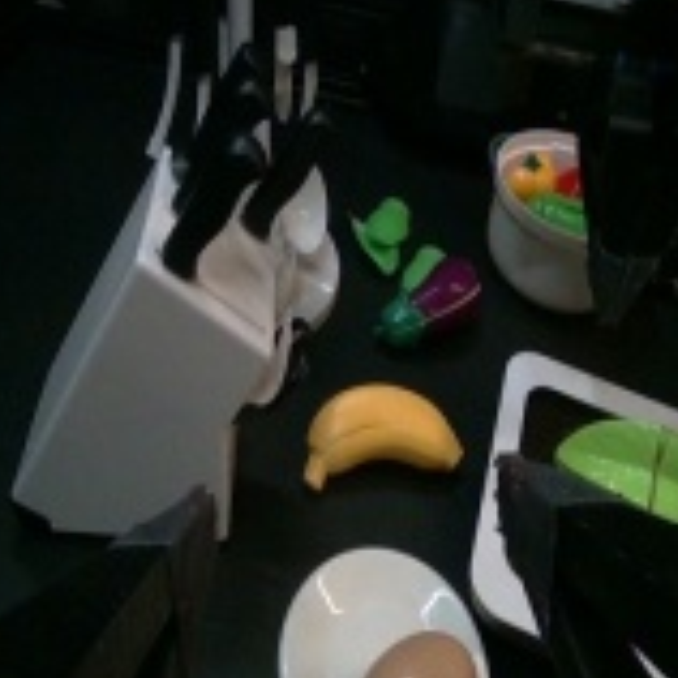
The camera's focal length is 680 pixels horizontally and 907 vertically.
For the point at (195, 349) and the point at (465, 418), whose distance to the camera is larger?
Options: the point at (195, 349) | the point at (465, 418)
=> the point at (465, 418)
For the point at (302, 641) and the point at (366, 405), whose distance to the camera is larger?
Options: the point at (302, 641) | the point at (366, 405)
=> the point at (366, 405)
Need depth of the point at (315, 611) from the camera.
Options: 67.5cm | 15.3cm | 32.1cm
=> 32.1cm
